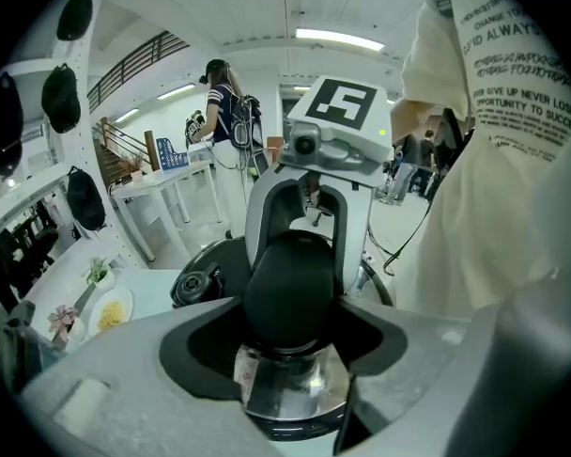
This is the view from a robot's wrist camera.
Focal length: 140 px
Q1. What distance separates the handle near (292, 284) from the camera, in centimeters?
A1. It's 10.0 cm away.

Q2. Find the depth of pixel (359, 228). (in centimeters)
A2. Roughly 10.5 cm from the viewpoint.

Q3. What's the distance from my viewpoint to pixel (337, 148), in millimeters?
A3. Looks like 107 mm.

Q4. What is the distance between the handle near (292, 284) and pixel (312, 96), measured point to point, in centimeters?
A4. I'd say 16.3 cm.

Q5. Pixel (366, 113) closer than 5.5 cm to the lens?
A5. no

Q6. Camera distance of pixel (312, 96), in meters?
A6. 0.100 m.

